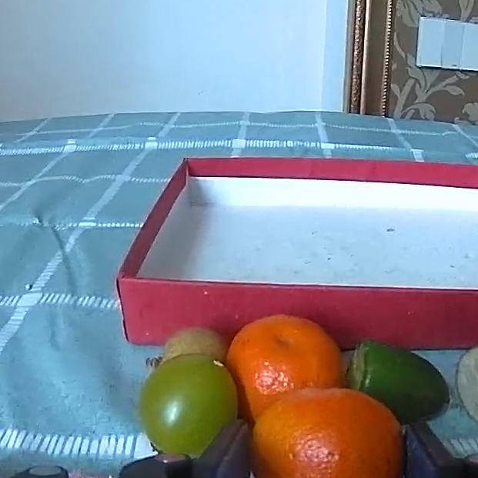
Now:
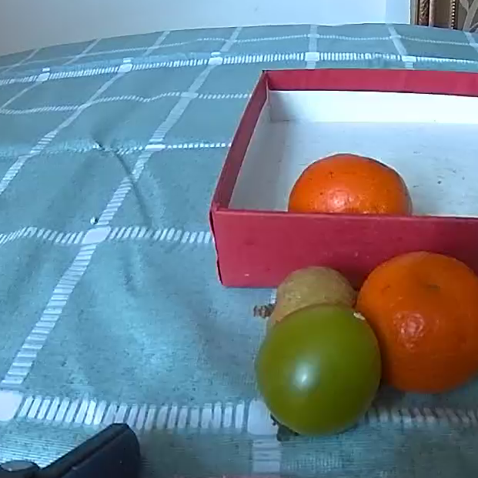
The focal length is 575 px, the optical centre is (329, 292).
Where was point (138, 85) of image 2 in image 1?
[80, 165]
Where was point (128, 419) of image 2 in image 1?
[42, 445]
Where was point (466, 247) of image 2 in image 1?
[332, 312]
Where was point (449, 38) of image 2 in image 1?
[372, 124]
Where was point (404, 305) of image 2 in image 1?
[259, 356]
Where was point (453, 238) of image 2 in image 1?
[319, 304]
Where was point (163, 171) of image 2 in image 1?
[92, 246]
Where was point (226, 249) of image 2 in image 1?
[130, 311]
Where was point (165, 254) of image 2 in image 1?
[85, 316]
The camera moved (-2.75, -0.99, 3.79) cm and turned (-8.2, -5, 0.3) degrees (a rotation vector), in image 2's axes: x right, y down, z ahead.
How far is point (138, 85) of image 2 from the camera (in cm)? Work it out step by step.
In image 1: (80, 165)
Lens distortion: too large to triangulate
Depth ≈ 45.0 cm
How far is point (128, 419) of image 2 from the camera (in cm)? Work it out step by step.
In image 1: (42, 445)
Lens distortion: too large to triangulate
Depth ≈ 16.4 cm
